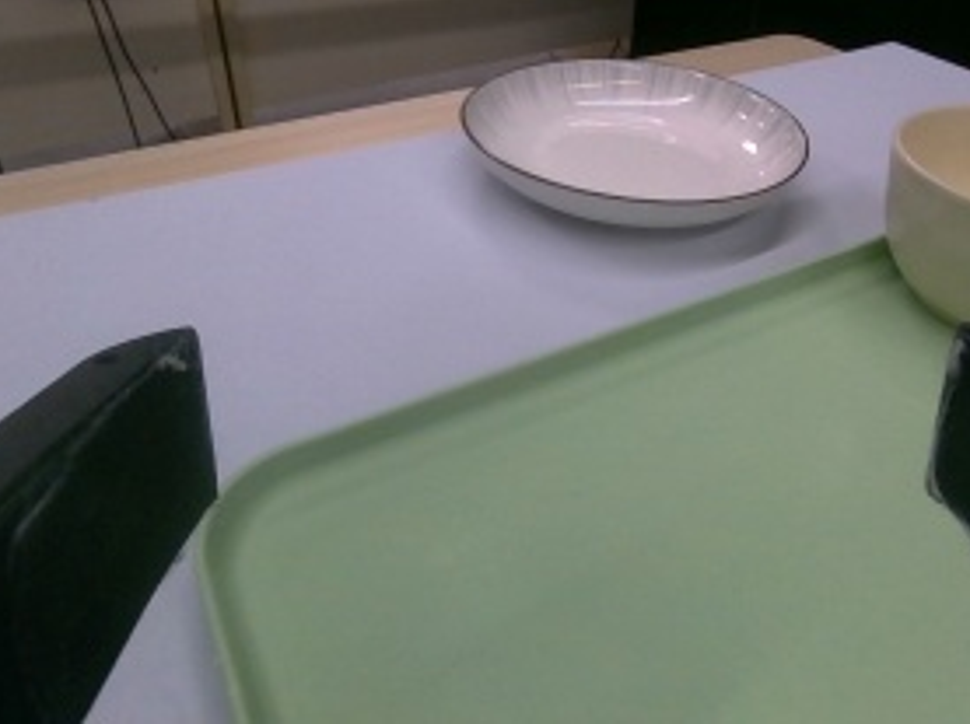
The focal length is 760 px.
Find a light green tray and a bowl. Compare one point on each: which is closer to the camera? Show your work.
Light green tray: pixel (632, 536), depth: about 22.7 cm
Bowl: pixel (635, 141), depth: about 44.2 cm
Compare the depths: 22.7 < 44.2
Closer: light green tray
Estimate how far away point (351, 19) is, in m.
1.56
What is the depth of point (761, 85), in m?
0.53
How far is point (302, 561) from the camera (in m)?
0.22
